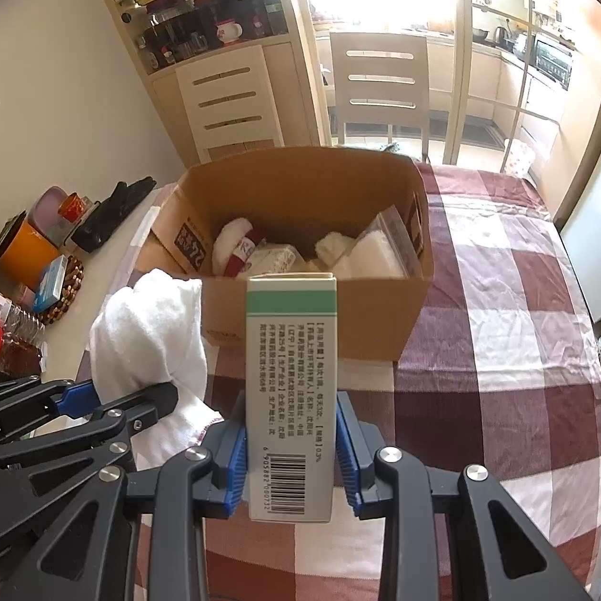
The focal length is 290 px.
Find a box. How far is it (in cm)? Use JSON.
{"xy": [291, 349], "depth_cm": 9.3}
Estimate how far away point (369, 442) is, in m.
0.09
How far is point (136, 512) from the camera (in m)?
0.06
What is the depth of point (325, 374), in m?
0.09
